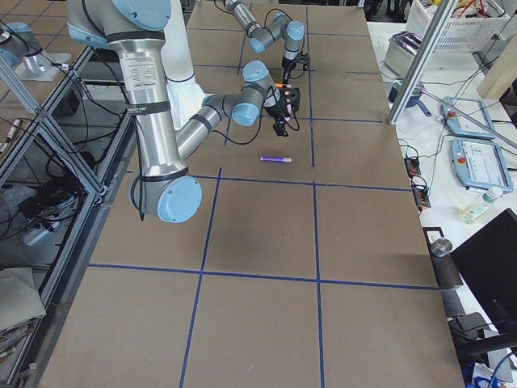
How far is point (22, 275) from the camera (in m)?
1.712
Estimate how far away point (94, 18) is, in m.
0.599
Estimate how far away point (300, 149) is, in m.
1.349
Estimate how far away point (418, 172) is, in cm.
137.5
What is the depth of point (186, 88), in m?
1.313
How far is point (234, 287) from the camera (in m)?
0.996
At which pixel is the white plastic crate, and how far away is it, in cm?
(473, 26), 185.6 cm
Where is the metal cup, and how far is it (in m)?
(440, 246), 1.094 m
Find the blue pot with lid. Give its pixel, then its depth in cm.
(414, 100), 160.3 cm
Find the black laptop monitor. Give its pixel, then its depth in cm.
(486, 261), 85.6 cm
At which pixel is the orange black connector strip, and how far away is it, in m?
(421, 193), 1.289 m
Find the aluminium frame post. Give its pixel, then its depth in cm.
(447, 12), 101.0 cm
